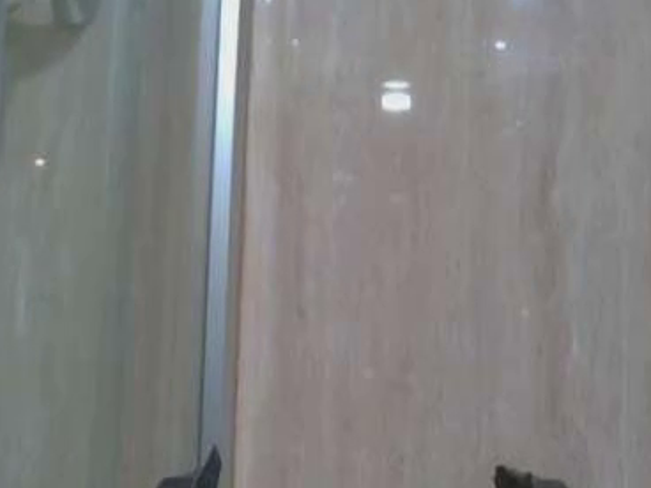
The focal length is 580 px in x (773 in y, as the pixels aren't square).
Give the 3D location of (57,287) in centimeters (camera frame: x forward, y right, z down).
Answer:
(36.2, -16.9, 2.1)

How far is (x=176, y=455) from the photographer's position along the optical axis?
21.56 inches

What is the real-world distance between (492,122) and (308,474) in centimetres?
35.4

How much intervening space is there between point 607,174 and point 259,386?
0.416 metres

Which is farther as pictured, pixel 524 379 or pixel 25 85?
pixel 524 379

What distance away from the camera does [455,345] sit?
60.3cm

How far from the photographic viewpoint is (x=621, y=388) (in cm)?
57.3

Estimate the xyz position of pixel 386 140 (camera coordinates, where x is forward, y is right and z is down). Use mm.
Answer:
(656, 69, -87)

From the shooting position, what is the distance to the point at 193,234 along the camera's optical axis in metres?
0.596

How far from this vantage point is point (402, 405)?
0.595m

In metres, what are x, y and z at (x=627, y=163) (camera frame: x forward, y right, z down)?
(0.618, 0.328, -0.065)

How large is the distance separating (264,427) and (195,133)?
0.245 metres

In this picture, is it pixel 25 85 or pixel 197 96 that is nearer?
pixel 25 85

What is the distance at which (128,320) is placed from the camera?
483mm

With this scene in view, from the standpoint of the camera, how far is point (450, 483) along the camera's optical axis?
0.572 m

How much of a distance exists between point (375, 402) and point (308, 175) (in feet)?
0.675

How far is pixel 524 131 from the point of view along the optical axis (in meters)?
0.640

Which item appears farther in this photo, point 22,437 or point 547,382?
point 547,382

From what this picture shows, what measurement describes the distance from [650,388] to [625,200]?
152mm

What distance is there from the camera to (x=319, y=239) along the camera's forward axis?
2.104 feet

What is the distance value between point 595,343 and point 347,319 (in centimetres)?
26.1
